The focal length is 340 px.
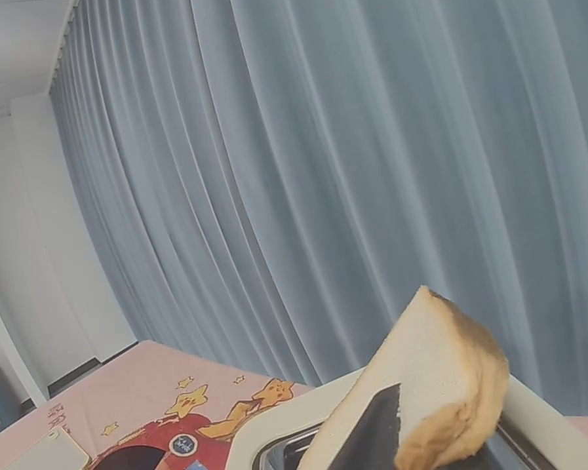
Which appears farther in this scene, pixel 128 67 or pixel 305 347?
pixel 128 67

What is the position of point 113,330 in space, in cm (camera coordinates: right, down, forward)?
(-196.5, 99.2, 360.8)

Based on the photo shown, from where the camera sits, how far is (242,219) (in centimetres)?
127.3

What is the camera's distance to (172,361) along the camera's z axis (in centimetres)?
76.2

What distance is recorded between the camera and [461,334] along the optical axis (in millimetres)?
76

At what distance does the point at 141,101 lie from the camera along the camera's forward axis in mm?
1640

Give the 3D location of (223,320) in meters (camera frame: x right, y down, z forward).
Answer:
(-0.379, 0.441, 1.824)

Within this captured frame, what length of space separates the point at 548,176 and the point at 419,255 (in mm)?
385

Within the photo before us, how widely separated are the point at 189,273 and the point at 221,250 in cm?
48.4

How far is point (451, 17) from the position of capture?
1.826 feet

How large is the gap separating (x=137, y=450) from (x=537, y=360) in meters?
0.847

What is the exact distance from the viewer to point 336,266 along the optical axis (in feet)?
3.522

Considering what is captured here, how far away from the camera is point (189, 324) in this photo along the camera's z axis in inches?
87.83

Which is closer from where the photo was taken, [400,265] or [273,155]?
[400,265]

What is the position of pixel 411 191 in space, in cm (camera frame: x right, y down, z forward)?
(26.9, -10.3, 75.9)

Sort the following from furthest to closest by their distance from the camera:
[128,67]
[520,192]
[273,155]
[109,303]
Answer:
[109,303], [128,67], [273,155], [520,192]

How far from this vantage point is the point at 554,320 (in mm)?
625

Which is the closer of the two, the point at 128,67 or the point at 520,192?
the point at 520,192

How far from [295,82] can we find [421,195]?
0.524 metres

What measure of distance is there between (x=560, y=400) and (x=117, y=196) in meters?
2.663

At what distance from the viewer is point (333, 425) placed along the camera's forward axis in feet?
0.364

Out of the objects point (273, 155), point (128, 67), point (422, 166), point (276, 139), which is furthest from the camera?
point (128, 67)

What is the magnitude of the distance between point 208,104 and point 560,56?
1099mm
